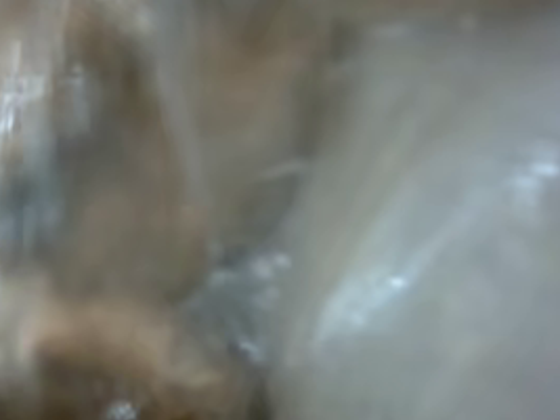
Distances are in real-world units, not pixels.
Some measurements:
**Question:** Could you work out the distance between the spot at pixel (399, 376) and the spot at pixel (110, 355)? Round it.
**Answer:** 3 centimeters

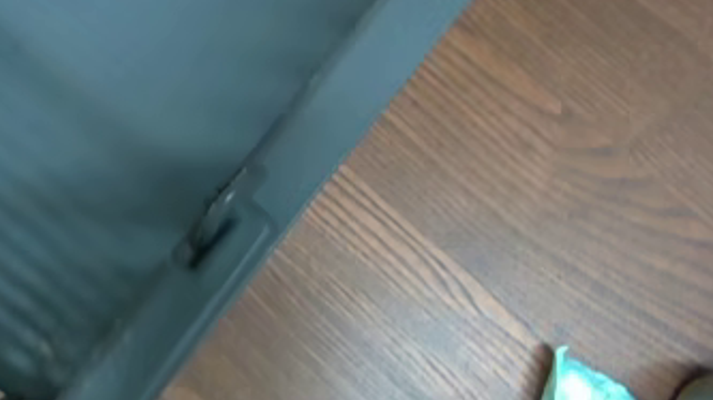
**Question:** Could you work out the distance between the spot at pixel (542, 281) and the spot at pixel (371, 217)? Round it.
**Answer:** 11 centimeters

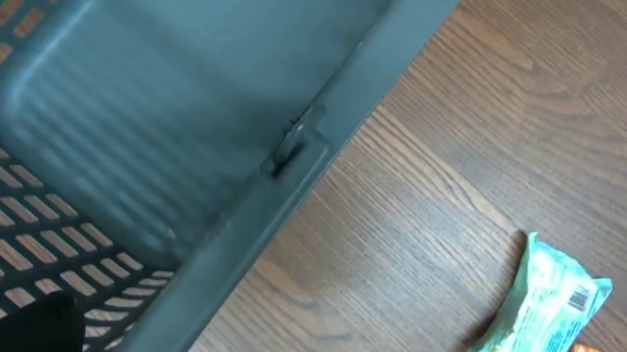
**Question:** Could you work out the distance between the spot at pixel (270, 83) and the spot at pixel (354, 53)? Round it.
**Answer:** 26 centimeters

